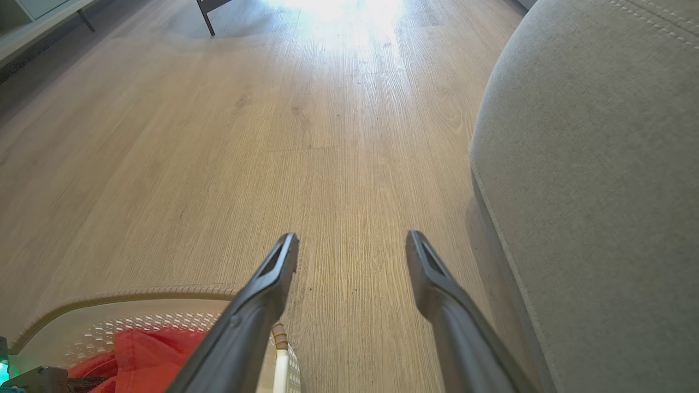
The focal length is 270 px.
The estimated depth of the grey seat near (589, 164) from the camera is 18 cm.
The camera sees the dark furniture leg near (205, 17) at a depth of 104 cm.
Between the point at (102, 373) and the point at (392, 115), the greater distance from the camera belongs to the point at (392, 115).
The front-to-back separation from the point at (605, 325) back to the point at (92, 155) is 53 cm.
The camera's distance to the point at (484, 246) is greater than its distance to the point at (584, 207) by 24 cm.
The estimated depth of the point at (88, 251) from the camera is 51 cm.
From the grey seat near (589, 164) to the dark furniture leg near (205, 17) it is 131 cm.
